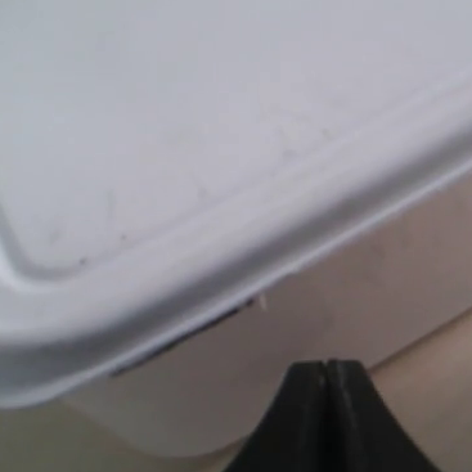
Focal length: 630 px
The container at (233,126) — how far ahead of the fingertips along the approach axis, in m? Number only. 0.008
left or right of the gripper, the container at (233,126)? left
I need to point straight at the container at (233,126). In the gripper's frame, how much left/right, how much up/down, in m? left by 0.016, up by 0.052
